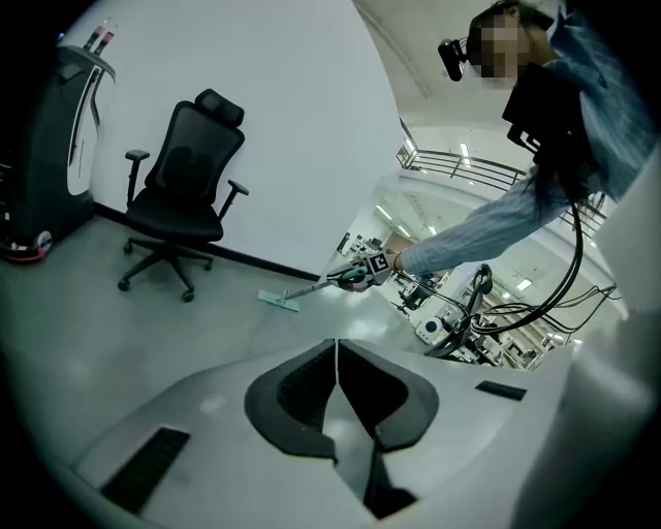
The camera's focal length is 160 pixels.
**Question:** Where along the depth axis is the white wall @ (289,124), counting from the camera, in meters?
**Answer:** around 0.899 m

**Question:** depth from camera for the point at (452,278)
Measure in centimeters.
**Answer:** around 203.4 cm

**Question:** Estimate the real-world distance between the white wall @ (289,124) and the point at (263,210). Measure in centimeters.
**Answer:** around 70.2 cm

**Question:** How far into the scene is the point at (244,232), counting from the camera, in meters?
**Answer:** around 1.223 m

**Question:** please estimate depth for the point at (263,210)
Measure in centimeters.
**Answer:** around 119.8 cm

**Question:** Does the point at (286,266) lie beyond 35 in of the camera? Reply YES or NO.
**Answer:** YES

